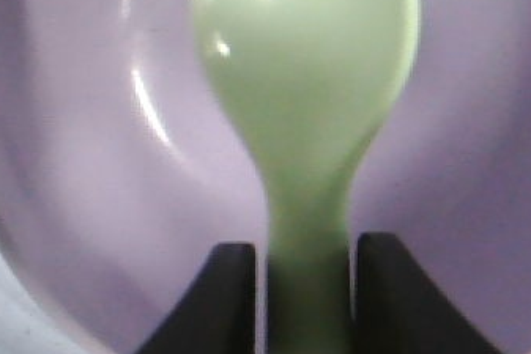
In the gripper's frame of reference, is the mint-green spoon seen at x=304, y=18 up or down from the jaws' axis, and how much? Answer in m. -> Up: 0.039 metres.
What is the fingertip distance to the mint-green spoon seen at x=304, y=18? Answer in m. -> 0.042 metres.
